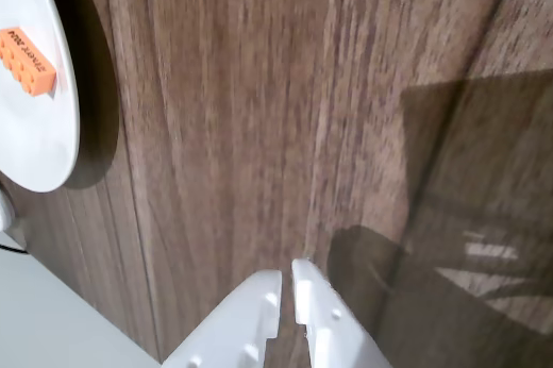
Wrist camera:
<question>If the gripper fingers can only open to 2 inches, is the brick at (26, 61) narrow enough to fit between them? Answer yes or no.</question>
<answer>Yes.</answer>
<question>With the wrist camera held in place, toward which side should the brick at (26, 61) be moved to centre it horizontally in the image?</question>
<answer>Right.</answer>
